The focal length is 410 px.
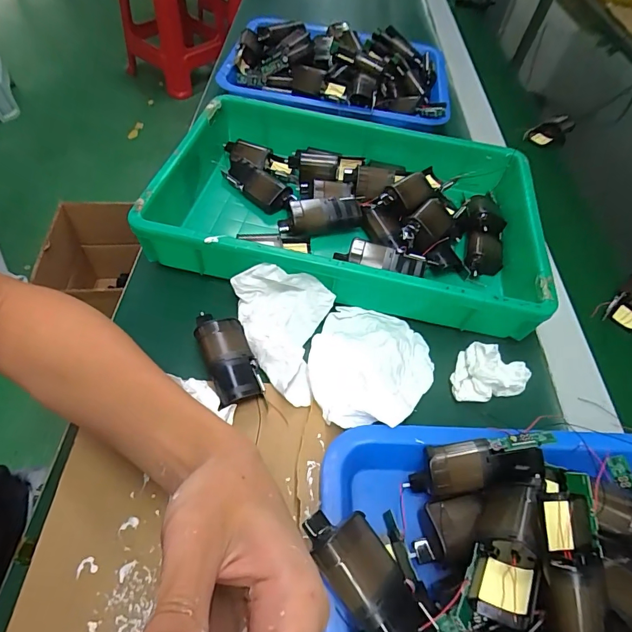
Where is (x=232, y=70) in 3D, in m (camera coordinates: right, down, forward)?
(-0.124, -0.365, 0.607)

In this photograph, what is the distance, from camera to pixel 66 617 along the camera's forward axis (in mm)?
238

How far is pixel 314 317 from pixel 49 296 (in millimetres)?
211

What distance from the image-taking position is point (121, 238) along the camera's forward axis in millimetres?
1186

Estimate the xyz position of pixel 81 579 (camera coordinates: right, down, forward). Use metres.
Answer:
(-0.144, 0.161, 0.250)

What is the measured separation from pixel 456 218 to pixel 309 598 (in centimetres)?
39.5

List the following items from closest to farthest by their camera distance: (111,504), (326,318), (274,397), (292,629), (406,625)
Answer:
(292,629) → (406,625) → (111,504) → (274,397) → (326,318)

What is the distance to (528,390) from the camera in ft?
1.165

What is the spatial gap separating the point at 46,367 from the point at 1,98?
7.306ft

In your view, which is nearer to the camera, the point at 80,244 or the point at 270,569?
the point at 270,569

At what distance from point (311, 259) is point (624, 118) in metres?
1.292

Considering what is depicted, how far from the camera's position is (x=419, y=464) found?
300 mm

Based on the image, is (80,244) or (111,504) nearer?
(111,504)

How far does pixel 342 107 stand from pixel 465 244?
270 mm

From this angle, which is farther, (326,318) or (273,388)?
(326,318)

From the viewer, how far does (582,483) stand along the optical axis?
0.235m

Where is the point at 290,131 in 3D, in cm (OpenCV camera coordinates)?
(-3.2, -23.3, 51.7)

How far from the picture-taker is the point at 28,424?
41.81 inches

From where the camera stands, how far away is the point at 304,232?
1.430ft

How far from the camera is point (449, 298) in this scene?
0.341 meters

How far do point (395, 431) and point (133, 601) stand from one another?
0.195 meters

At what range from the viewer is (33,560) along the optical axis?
0.831 feet

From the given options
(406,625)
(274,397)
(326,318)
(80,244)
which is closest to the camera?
(406,625)
